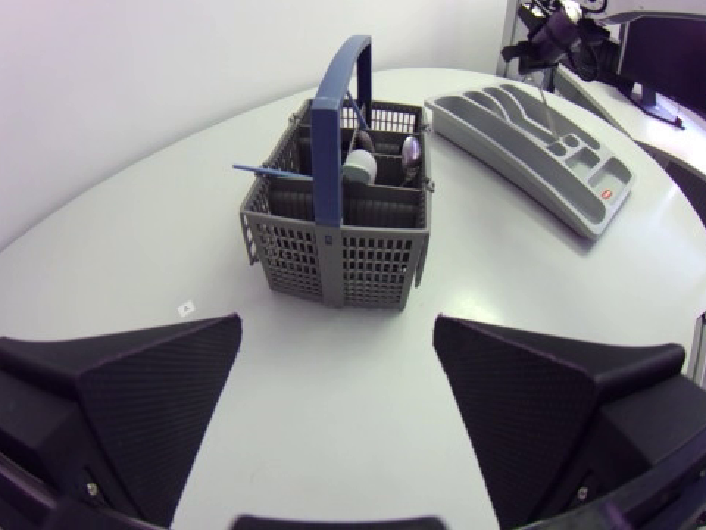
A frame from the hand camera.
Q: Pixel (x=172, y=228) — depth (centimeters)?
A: 40.1 centimeters
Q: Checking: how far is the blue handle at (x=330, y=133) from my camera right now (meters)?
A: 0.187 meters
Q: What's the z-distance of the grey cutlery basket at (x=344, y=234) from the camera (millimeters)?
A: 247 millimeters
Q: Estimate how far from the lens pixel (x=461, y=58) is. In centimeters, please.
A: 96.8 centimeters
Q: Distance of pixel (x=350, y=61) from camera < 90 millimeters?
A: no
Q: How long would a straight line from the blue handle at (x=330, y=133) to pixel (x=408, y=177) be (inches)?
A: 5.4 inches
